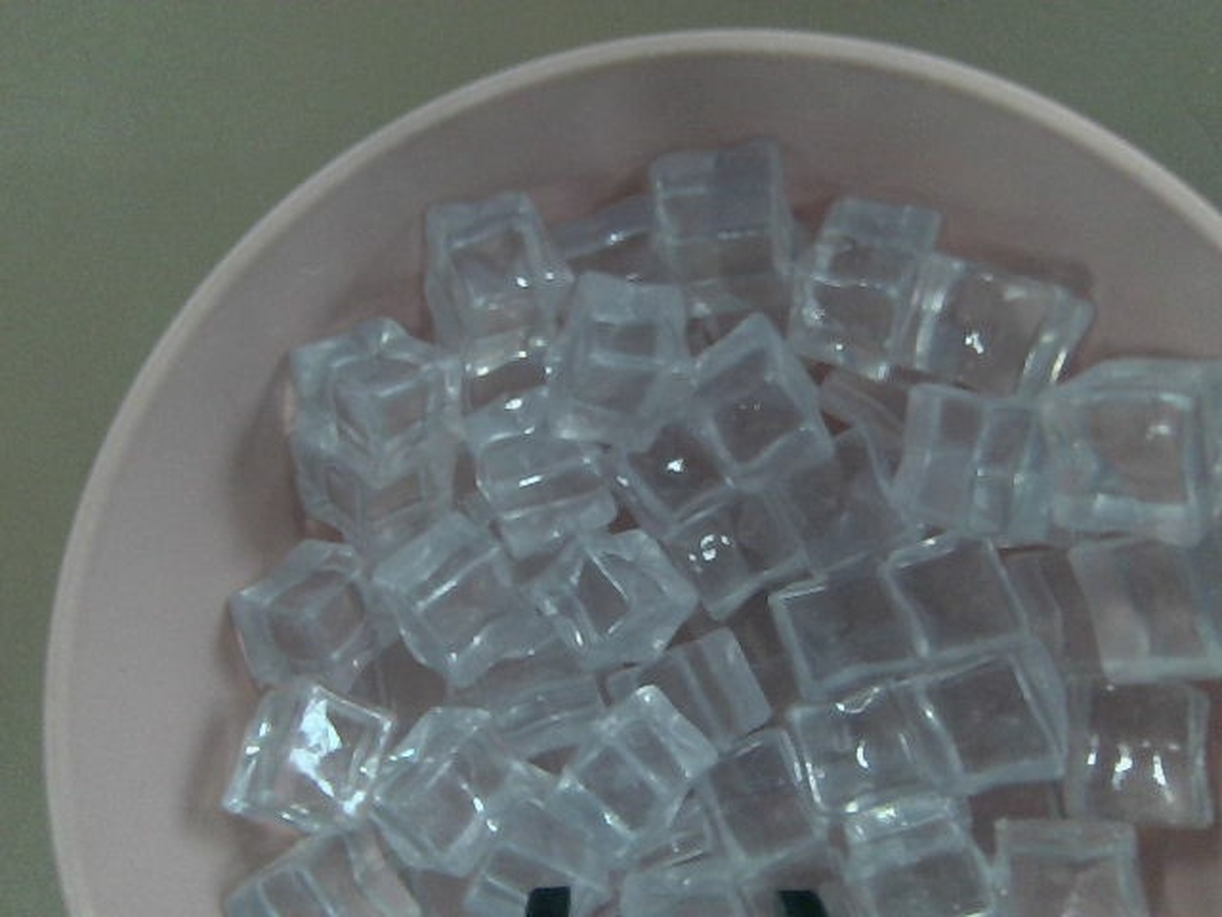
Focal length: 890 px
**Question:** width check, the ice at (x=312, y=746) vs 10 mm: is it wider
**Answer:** Yes.

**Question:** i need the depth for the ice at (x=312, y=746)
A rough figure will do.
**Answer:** 6 in.

